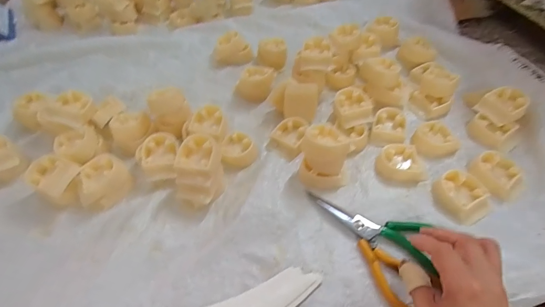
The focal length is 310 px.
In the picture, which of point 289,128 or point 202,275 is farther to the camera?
point 289,128

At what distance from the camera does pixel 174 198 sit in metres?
0.389

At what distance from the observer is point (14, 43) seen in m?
0.666

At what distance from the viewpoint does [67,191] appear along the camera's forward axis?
1.237 ft

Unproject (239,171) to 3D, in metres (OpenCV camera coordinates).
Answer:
(-0.046, 0.025, 0.422)

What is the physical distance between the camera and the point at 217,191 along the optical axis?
0.388 meters

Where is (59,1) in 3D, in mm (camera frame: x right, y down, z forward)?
(-472, -337, 682)

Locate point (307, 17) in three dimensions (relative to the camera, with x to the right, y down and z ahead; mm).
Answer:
(74, -288, 652)

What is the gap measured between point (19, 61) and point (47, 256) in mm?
481

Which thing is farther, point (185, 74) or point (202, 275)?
point (185, 74)

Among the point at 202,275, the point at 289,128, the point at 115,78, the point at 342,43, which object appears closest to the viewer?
the point at 202,275

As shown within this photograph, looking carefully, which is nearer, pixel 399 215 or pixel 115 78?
pixel 399 215

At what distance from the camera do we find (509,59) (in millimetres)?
498

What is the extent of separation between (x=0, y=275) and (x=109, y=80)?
1.173ft

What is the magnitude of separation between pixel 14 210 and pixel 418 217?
498 millimetres

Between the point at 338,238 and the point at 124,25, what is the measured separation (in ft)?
2.061

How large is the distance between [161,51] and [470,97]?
1.828ft

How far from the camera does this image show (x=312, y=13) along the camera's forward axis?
0.658 metres

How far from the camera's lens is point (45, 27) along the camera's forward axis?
704mm

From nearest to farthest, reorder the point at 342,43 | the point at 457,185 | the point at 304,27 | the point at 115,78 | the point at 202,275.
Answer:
the point at 202,275 < the point at 457,185 < the point at 342,43 < the point at 115,78 < the point at 304,27

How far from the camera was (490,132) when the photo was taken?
41.8cm

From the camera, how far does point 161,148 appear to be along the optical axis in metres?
0.414

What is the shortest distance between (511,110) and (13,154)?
2.233 ft
